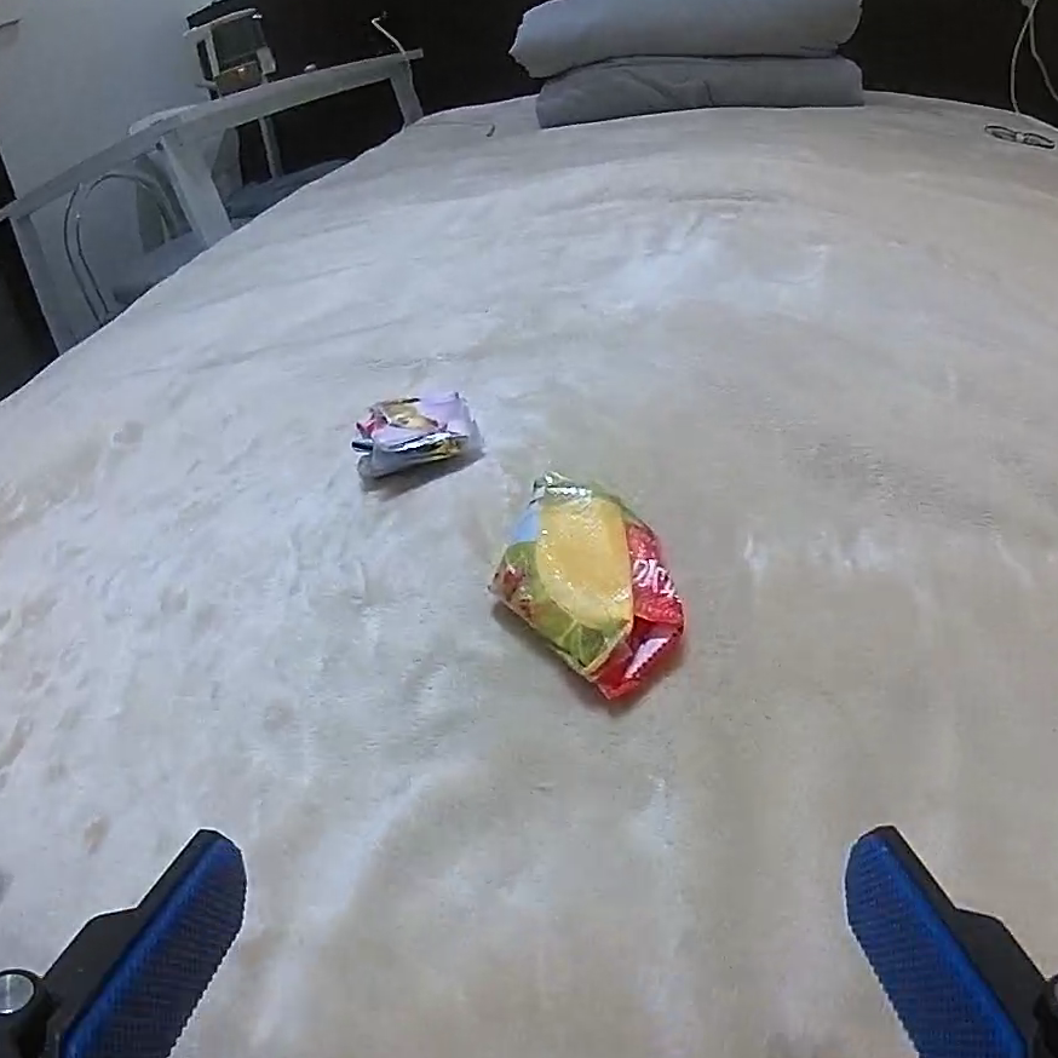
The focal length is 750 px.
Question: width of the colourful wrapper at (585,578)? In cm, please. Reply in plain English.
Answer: To grasp the colourful wrapper at (585,578), the gripper must open about 6.5 centimeters.

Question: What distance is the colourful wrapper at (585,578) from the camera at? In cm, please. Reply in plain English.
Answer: Looking through the camera, the colourful wrapper at (585,578) is about 22.5 centimeters away.

